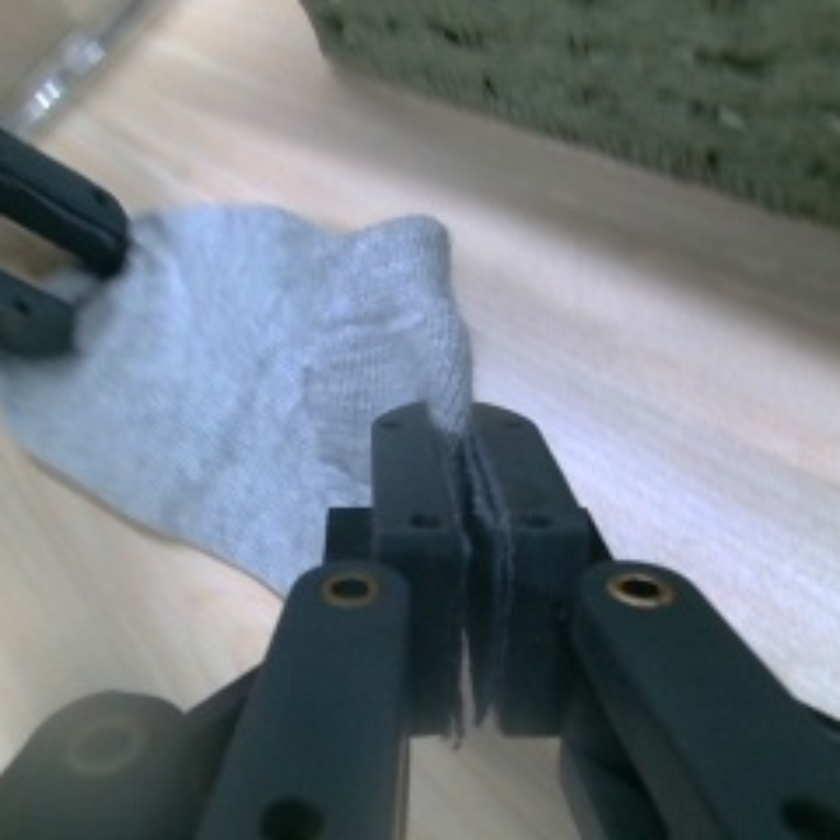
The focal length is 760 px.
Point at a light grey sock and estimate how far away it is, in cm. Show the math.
Pixel: (274, 327)
Endpoints: (113, 506), (409, 218)
Span in the image = sqrt((409 - 113)^2 + (506 - 218)^2) = 413 px
Actual span ≈ 9.1 cm
Depth = focal length * actual span / span in the image = 760 * 9.1 / 413 = 16.7 cm
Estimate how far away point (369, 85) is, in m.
0.20
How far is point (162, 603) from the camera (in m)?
0.16
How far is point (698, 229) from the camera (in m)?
0.15
